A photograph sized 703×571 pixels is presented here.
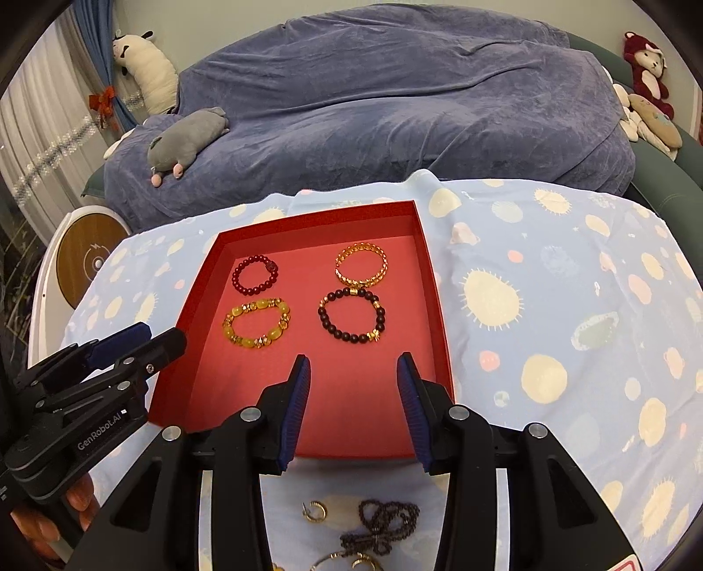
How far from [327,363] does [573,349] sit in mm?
230

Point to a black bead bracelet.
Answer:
(352,314)

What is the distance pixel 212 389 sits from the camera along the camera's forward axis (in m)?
0.230

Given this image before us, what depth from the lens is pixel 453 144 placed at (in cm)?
66.7

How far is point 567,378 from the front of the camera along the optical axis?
0.174 m

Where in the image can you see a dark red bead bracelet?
(255,275)

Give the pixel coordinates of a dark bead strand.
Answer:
(379, 522)

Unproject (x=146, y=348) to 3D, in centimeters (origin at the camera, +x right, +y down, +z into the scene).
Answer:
(-11.6, 3.0, 12.0)

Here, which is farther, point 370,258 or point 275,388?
point 370,258

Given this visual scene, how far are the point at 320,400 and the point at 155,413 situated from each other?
15.2 cm

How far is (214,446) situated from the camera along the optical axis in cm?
6.7

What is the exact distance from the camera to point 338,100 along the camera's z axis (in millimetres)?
914

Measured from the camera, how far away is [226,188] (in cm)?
82.4

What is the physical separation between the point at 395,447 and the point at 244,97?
1.470 m

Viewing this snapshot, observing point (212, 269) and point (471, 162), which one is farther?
point (471, 162)

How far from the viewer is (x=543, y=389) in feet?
0.579

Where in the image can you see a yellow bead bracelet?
[257, 321]

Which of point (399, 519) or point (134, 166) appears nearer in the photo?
point (399, 519)

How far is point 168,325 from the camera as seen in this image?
0.294 metres

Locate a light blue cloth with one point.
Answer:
(548, 307)

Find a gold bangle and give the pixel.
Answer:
[362, 264]

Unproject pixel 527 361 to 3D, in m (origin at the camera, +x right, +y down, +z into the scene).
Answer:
(0.150, 0.056, 0.195)

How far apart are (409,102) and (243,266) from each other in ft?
2.854
